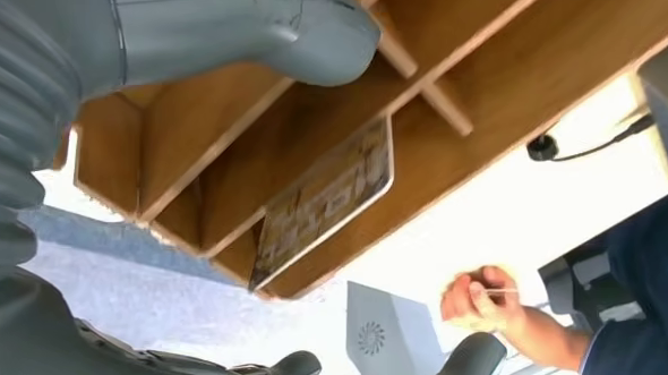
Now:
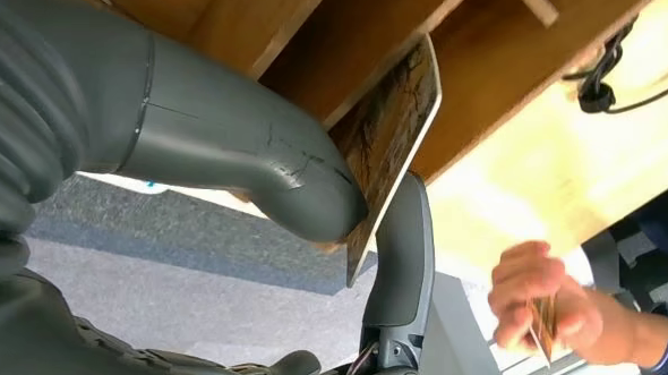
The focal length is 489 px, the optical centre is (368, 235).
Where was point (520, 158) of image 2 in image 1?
[473, 196]
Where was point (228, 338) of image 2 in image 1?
[189, 338]
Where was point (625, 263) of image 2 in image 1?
[579, 284]
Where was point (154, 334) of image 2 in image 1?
[114, 331]
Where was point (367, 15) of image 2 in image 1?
[314, 106]
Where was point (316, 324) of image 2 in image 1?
[278, 327]
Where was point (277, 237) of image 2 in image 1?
hidden
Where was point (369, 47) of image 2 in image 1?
[314, 137]
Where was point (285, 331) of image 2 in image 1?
[247, 335]
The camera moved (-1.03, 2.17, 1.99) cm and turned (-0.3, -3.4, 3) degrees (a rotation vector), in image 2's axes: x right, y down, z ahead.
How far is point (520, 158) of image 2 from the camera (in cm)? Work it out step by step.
Match in image 1: (473, 196)
Lens distortion: small
Without the rotation = (473, 196) rotated by (0.3, 3.4, -3) degrees = (502, 187)
Parallax in y = 187 - 158 = 29 px
Pixels from centre = 187 - 235 = -48 px
Depth = (focal length * move down - pixels from centre * move ahead) / parallax = (489 * 2.17 - (-48) * 1.99) / 29 = (1061.13 - (-95.52)) / 29 = 1156.65 / 29 = 39.9 cm
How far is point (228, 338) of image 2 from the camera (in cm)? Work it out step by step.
Match in image 1: (189, 338)
Lens distortion: small
Without the rotation = (189, 338) rotated by (0.3, 3.4, -3) degrees = (227, 342)
Parallax in y = 342 - 338 = 4 px, too small to triangulate
Depth by eye: about 227.7 cm
